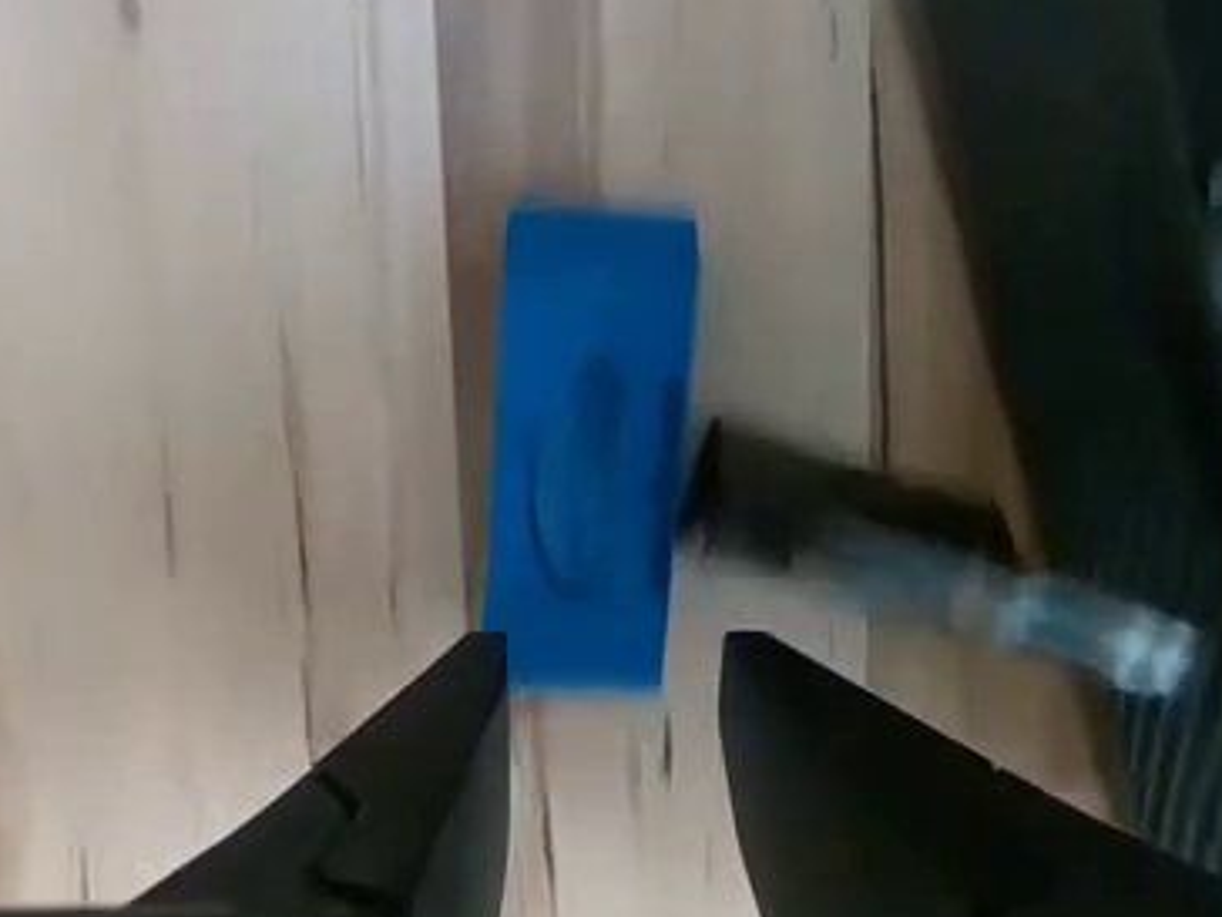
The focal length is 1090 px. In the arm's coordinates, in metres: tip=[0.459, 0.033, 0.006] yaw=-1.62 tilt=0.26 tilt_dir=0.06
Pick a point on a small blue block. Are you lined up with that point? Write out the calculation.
Small blue block: pixel (589, 441)
Going straight down, the gripper lands at: (626, 664)
Gap right in the image ≈ -0.004 m
Gap up in the image ≈ 0.023 m
Image right, in the arm's axes = (cos(yaw), sin(yaw)) = (cos(-1.62), sin(-1.62)) = (-0.049, -0.999)
Image up, in the arm's axes = (-sin(yaw), cos(yaw)) = (0.999, -0.049)
Move = gap right × image right + gap up × image up = -0.004 × (-0.049, -0.999) + 0.023 × (0.999, -0.049) = (0.023, 0.003) m
New position = tip + move = (0.459, 0.033) + (0.023, 0.003) = (0.482, 0.036) m
Length of the move = √(0.023² + 0.003²) = 0.023 m
Lined up (within 0.02 m)? 0.023 ≥ 0.02, so no
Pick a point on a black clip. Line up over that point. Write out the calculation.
Black clip: pixel (780, 498)
Going straight down, the gripper lands at: (626, 664)
Gap right in the image ≈ 0.015 m
Gap up in the image ≈ 0.017 m
Image right, in the arm's axes = (cos(yaw), sin(yaw)) = (cos(-1.62), sin(-1.62)) = (-0.049, -0.999)
Image up, in the arm's axes = (-sin(yaw), cos(yaw)) = (0.999, -0.049)
Move = gap right × image right + gap up × image up = 0.015 × (-0.049, -0.999) + 0.017 × (0.999, -0.049) = (0.016, -0.016) m
New position = tip + move = (0.459, 0.033) + (0.016, -0.016) = (0.475, 0.017) m
Length of the move = √(0.016² + (-0.016)²) = 0.023 m
Lined up before the move (within 0.02 m)? 0.023 ≥ 0.02, so no
